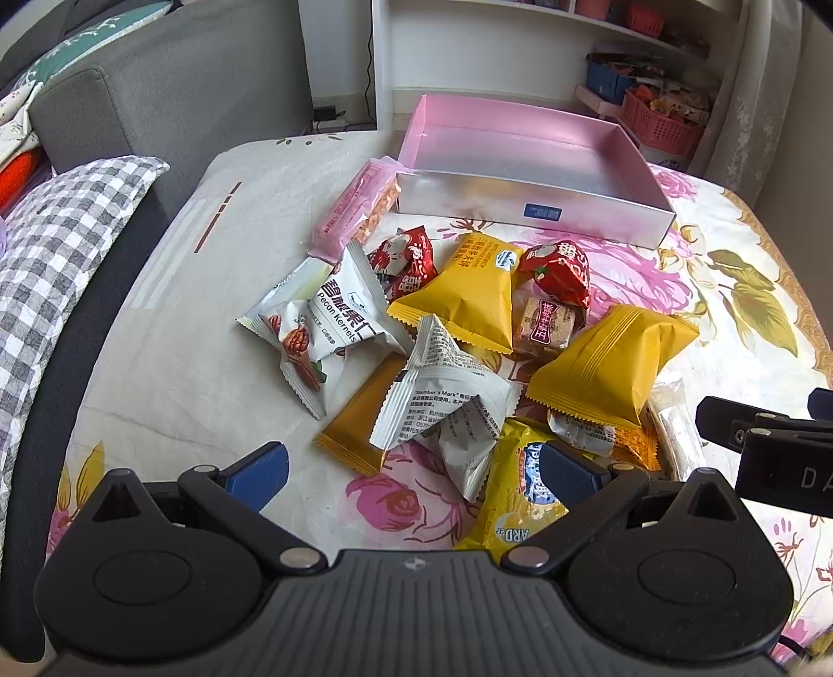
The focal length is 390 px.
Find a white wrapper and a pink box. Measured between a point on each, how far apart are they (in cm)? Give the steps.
White wrapper: pixel (443, 389), depth ≈ 18.1 cm
Pink box: pixel (484, 158), depth ≈ 38.6 cm
Difference across the image ≈ 24.1 cm
Depth difference = 38.6 - 18.1 = 20.5 cm
Total distance = √(difference across the image² + depth difference²) = √(24.1² + 20.5²) = 31.6 cm
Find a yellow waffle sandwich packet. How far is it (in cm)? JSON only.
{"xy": [603, 379], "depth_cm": 19.0}
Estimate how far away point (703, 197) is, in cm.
38.9
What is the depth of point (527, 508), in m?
0.177
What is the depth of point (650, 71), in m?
0.735
